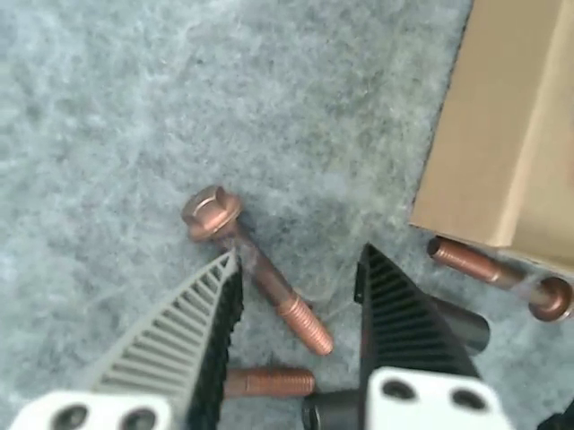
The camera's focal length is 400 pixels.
What is the depth value of the sleeve at (332, 415), in millimetres? Format: JSON
Answer: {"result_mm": 144}
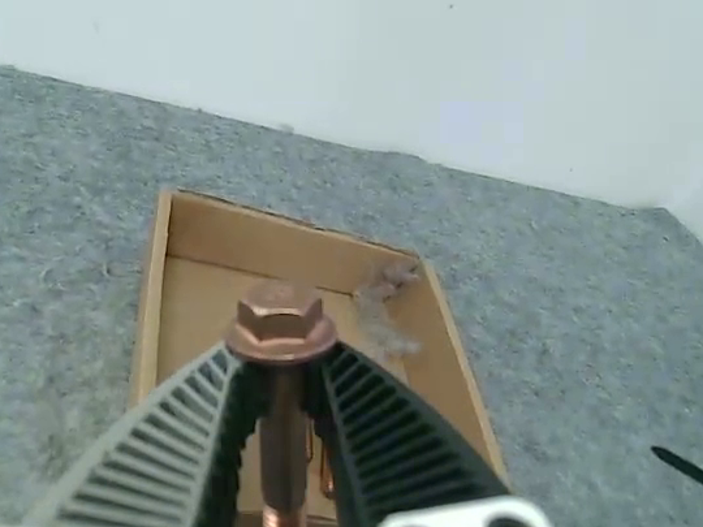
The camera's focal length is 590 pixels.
What is the depth value of point (561, 270), in millimetres? Format: JSON
Answer: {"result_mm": 502}
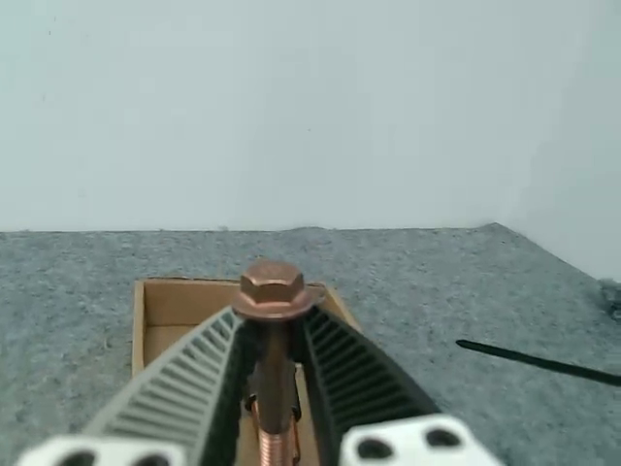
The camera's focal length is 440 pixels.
What is the depth value of point (252, 163), in millimetres? Format: JSON
Answer: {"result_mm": 494}
